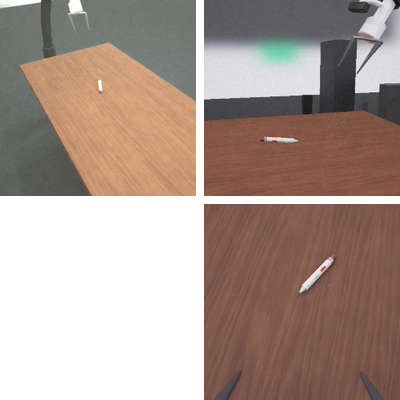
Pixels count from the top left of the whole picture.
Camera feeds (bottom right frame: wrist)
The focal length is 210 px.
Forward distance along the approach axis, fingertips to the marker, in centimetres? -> 28.8 centimetres
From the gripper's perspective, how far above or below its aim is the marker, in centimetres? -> up by 5.5 centimetres
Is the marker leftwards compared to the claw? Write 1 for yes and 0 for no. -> 0
